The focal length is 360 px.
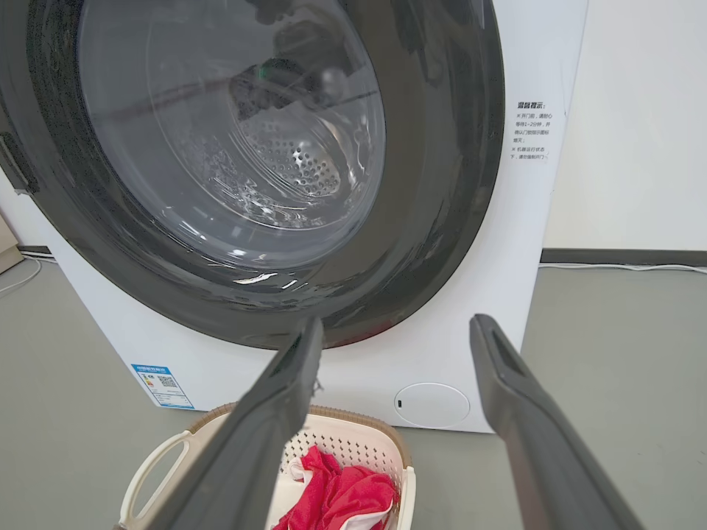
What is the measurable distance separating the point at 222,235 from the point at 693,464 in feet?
2.417

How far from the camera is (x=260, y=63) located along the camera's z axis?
1.218ft

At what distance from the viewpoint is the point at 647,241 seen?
842mm

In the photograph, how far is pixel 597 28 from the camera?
0.658 meters

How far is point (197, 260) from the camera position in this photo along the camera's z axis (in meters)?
0.463

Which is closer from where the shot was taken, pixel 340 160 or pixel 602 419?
pixel 340 160

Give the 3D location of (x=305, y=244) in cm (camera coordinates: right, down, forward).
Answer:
(-5.5, -2.3, 43.3)

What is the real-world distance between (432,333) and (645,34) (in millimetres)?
715

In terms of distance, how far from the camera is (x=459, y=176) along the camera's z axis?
1.038 ft

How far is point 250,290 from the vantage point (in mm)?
452

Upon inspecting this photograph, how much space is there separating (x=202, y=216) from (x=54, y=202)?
157 millimetres

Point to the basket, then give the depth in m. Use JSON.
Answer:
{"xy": [361, 449], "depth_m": 0.469}

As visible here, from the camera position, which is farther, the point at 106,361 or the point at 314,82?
the point at 106,361

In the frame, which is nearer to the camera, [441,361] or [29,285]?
[441,361]

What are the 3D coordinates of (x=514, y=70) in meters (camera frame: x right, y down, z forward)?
(0.130, -0.158, 0.292)

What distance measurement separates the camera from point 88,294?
21.80 inches

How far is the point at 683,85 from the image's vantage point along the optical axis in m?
0.663

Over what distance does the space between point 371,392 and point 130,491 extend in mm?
309
